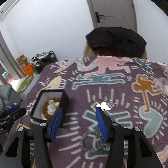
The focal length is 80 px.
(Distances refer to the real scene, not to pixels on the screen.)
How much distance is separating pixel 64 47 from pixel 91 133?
5.914 feet

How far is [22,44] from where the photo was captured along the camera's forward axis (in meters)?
1.539

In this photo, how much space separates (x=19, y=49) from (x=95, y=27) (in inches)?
84.58

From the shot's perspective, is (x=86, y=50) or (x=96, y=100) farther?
(x=86, y=50)

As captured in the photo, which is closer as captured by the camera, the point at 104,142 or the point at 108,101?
the point at 104,142

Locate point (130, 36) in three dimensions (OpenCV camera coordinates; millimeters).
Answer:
(345, -352, 442)

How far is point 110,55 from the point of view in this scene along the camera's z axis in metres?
0.581

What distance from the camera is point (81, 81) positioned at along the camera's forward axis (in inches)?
13.93

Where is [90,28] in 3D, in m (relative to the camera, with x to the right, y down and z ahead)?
(0.137, -1.075, 1.279)

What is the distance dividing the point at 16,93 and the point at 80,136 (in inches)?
63.25

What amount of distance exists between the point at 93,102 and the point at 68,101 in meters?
0.089

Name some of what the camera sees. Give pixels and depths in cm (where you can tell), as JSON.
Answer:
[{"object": "bracelet", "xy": [46, 107]}, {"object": "black garment", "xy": [115, 40], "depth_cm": 50.3}]

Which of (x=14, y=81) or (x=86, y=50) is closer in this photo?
(x=86, y=50)

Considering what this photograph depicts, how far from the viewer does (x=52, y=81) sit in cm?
39.7

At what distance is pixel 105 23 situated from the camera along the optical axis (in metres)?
1.146

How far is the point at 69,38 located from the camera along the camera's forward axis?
4.819ft

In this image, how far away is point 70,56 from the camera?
1.807 m

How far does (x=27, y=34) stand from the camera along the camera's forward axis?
1.332m
